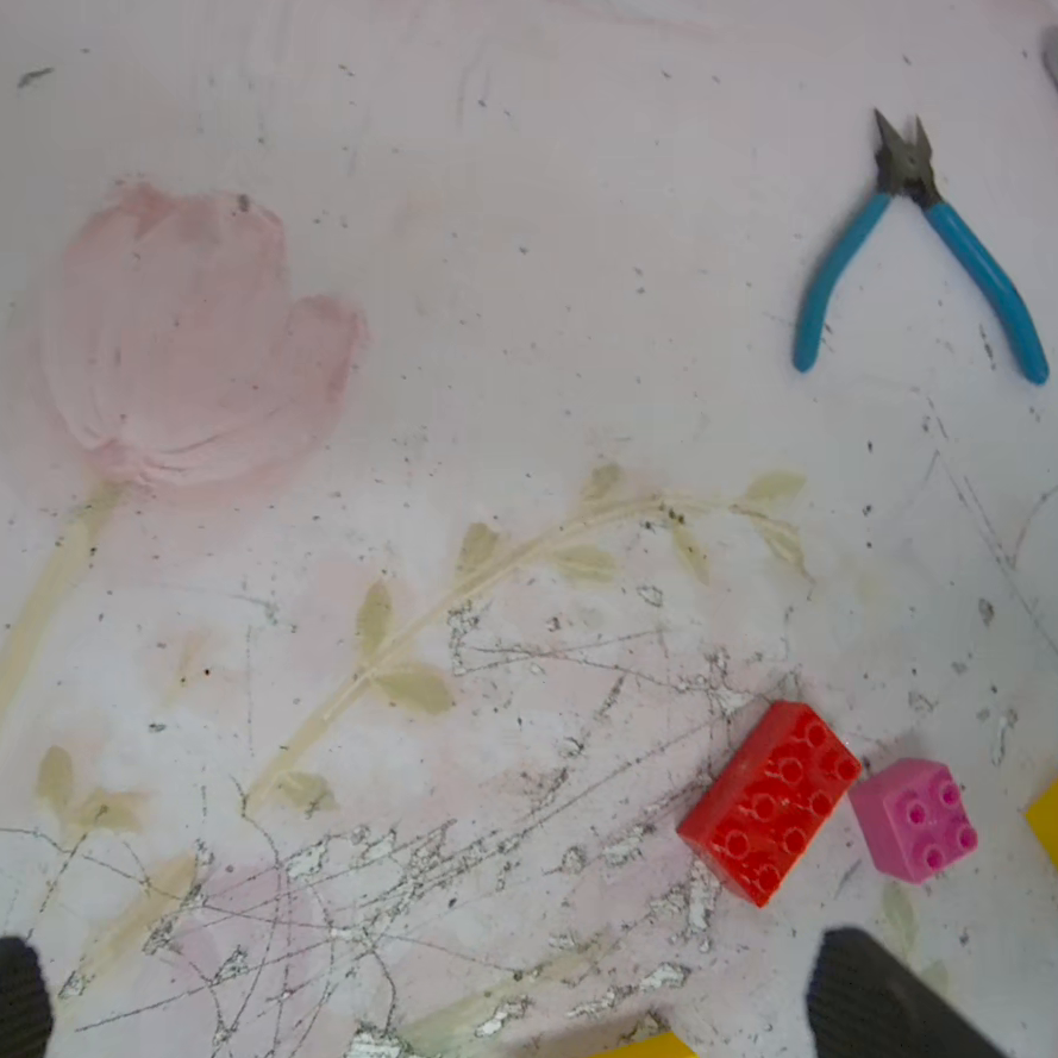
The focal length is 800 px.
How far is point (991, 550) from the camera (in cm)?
34.2
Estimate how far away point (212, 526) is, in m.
0.279
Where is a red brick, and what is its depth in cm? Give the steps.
Pixel: (768, 799)
Edges: (716, 873), (828, 726)
Size in the image = sqrt((828 - 716)**2 + (873 - 726)**2) = 185 px
Physical size ~ 6.4 cm
Depth = focal length * physical size / size in the image = 800 * 6.4 / 185 = 27.7 cm
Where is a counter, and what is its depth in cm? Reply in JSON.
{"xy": [417, 204], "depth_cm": 30.9}
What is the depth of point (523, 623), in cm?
29.6
